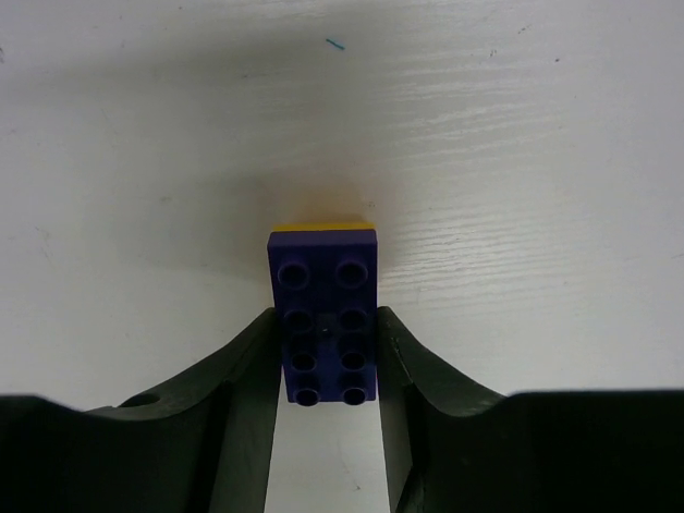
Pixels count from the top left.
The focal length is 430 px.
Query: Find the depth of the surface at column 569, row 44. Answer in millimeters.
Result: 122 mm
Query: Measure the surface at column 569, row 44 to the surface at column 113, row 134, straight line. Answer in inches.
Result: 5.5 in
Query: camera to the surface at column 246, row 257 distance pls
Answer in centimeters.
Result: 15.7 cm
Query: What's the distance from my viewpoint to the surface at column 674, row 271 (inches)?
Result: 6.3 in
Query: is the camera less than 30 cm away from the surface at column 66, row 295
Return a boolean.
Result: True
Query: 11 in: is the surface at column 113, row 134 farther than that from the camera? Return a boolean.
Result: False
